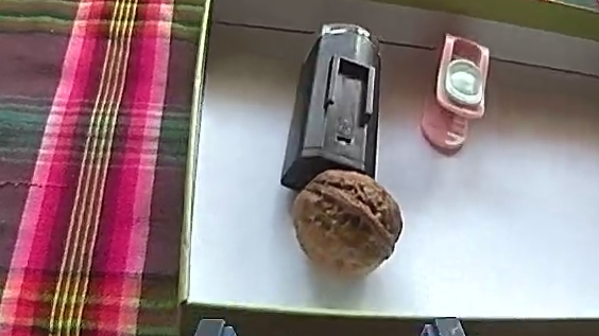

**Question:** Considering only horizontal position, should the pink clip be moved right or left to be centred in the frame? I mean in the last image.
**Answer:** left

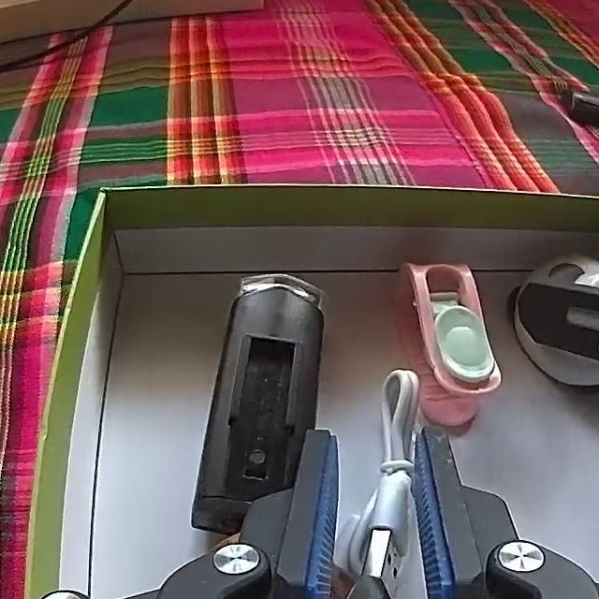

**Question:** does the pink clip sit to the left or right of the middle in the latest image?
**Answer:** right

